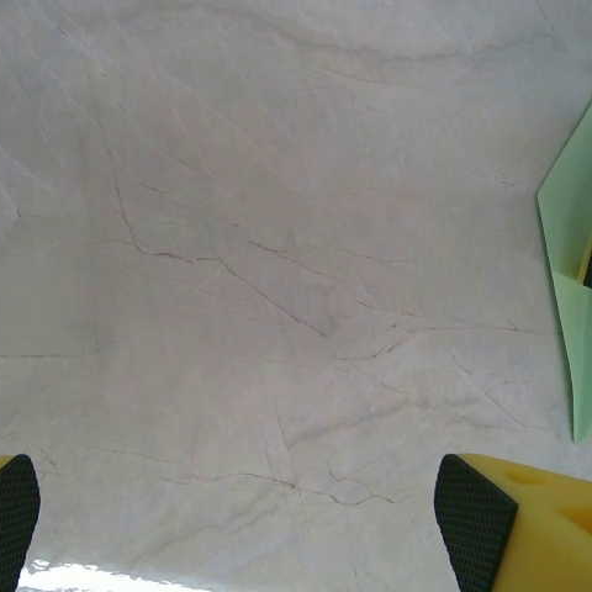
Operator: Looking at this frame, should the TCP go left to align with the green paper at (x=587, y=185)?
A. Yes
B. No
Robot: B. No
